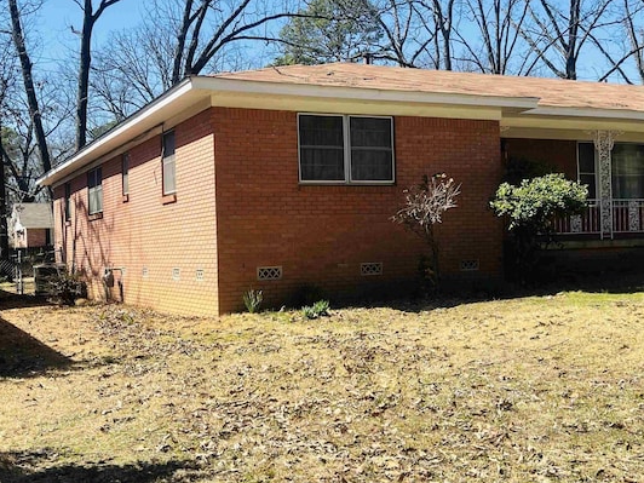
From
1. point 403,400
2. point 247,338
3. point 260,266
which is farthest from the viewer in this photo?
point 260,266

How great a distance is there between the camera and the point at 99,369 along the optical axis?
28.3 ft

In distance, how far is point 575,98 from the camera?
15982 millimetres

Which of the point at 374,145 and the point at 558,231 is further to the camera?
the point at 558,231

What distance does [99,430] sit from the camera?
239 inches

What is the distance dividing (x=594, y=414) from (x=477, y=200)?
7838 millimetres

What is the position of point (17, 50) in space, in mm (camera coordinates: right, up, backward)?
(-12542, 7879, -28283)

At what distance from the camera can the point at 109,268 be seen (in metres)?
17.7

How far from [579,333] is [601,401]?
7.90 feet

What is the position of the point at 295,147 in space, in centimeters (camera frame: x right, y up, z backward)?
(-43, 157, -1154)

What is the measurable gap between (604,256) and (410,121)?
19.4 ft

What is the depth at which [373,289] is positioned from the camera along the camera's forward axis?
39.6 feet

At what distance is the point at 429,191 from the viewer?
1229 centimetres

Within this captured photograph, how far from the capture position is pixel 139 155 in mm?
14828

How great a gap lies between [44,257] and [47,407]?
71.8 ft

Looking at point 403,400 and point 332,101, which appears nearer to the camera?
point 403,400

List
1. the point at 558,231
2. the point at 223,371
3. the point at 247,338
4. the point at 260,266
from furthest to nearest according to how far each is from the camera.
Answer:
the point at 558,231 > the point at 260,266 > the point at 247,338 > the point at 223,371

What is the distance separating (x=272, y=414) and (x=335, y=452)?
1.12m

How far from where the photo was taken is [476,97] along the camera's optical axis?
1254 centimetres

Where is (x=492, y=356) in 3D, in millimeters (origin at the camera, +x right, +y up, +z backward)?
(1825, -1234, -7522)

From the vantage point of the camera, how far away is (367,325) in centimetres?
962

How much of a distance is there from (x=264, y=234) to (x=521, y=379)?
566 centimetres

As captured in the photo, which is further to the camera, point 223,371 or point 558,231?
point 558,231
